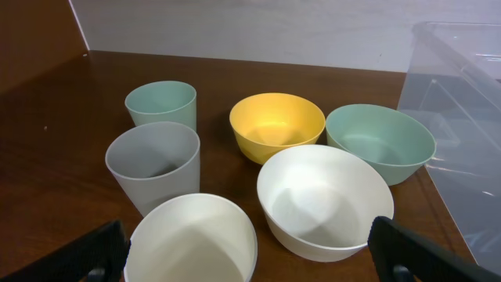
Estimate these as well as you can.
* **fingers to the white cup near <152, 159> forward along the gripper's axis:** 15.5 cm
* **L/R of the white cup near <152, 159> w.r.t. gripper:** Left
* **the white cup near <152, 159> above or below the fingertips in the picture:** Above
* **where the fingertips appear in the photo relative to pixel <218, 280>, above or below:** Above
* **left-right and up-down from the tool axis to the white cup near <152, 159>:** Left 10.2 cm, then down 5.9 cm
